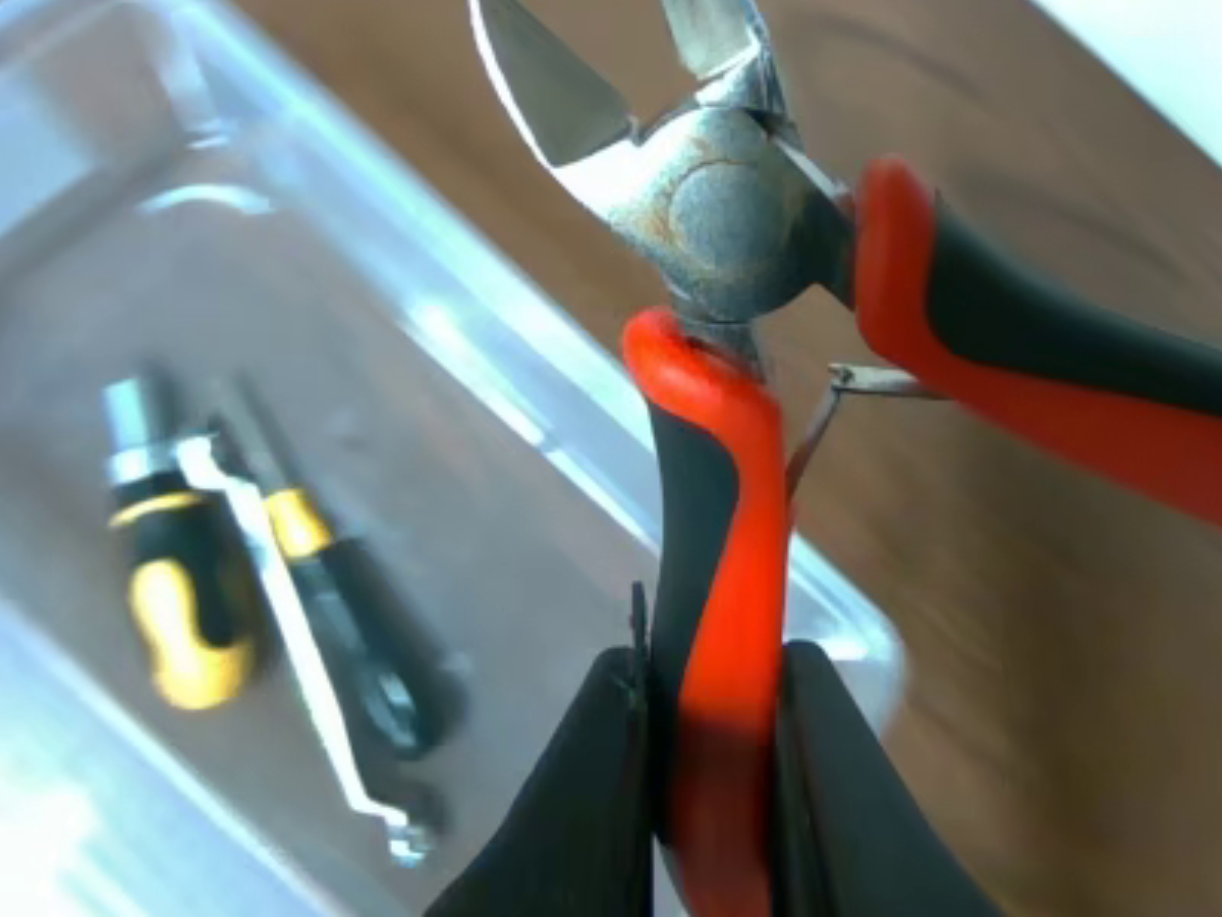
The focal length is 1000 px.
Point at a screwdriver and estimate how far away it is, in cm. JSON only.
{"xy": [190, 594], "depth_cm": 30.6}
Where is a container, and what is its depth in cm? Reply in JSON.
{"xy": [87, 200], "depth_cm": 34.4}
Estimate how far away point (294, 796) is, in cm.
32.4
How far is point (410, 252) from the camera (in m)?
0.377
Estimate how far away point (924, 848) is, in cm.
6.2
